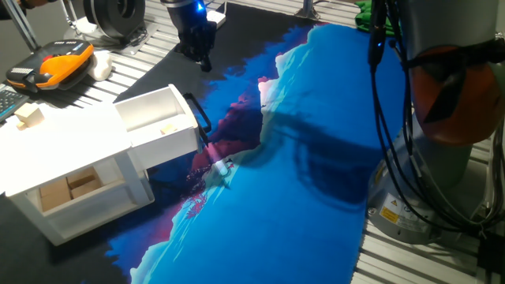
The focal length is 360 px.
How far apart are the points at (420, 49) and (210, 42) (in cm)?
46.5
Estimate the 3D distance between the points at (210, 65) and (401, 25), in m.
0.44
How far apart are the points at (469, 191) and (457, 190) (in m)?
0.03
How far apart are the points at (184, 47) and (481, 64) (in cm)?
53.1
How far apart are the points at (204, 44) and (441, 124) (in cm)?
50.5
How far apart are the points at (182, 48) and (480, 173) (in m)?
0.61
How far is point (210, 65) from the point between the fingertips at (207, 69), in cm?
1.5
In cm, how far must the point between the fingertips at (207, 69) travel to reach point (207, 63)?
2.5
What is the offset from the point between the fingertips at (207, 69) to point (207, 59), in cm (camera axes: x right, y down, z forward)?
0.3, -1.9, -2.0
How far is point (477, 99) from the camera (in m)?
0.47
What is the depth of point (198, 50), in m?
0.78
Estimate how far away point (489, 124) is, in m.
0.47
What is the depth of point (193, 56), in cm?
77.2
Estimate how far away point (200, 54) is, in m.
0.79
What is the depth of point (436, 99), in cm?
48.9
